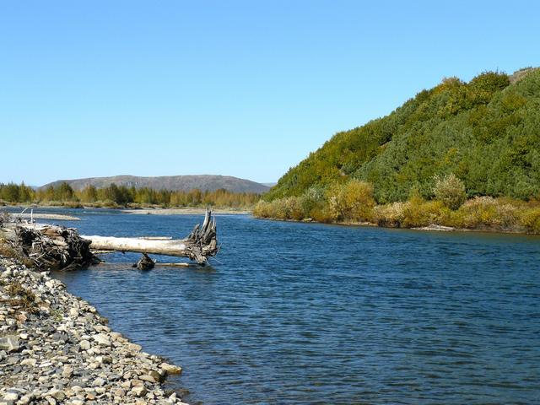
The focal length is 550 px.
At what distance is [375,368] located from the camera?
555 inches

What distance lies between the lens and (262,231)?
2938 inches

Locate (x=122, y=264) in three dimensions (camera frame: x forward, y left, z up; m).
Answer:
(34.12, 9.07, -3.82)

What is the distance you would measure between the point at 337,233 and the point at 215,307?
49.9m

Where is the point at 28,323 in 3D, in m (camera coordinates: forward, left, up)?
(14.27, 6.23, -3.12)

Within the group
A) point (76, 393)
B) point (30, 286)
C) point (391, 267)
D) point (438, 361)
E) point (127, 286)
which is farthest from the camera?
point (391, 267)

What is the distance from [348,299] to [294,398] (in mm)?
12349

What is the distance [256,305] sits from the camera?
22.2 meters

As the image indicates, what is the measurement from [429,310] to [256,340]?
8480mm

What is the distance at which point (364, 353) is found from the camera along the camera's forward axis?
50.5ft

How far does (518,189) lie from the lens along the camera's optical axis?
3012 inches

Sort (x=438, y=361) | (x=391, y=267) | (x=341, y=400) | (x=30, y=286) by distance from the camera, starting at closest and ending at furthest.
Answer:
(x=341, y=400), (x=438, y=361), (x=30, y=286), (x=391, y=267)

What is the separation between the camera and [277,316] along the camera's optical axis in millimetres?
20141

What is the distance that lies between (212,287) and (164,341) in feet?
34.2

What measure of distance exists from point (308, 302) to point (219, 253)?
2086 cm

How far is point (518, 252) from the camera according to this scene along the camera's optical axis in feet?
145

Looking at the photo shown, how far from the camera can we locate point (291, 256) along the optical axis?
42.0 meters

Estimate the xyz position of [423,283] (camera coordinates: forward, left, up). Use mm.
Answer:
(28500, -7923, -4189)

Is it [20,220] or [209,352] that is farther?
[20,220]

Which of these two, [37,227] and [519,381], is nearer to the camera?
[519,381]

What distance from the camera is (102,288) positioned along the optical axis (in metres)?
24.8

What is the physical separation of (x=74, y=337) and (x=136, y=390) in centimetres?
426

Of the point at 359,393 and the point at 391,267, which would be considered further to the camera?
the point at 391,267
